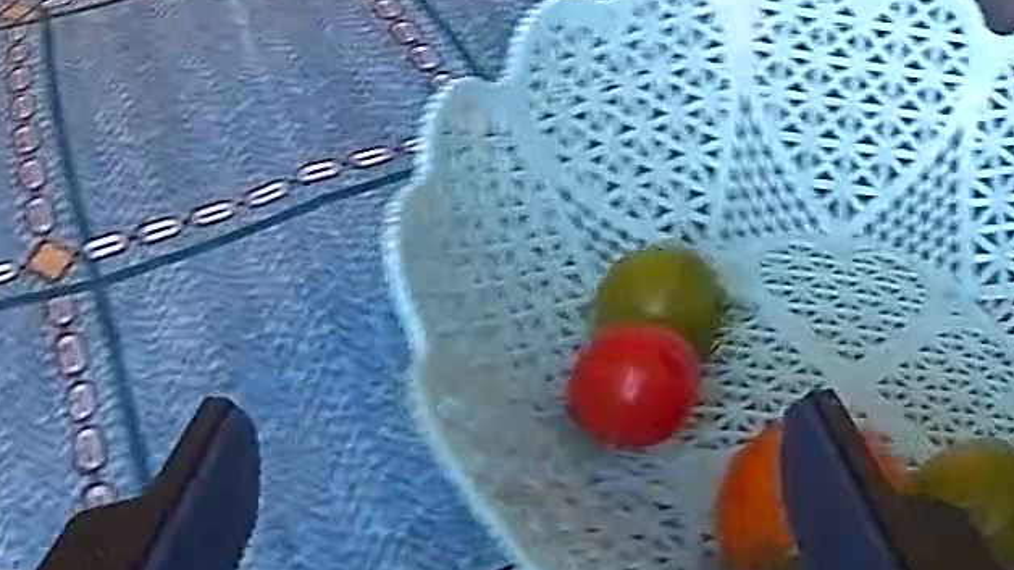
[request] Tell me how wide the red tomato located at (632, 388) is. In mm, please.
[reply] 26 mm
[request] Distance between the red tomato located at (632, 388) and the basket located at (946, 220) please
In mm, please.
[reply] 119 mm
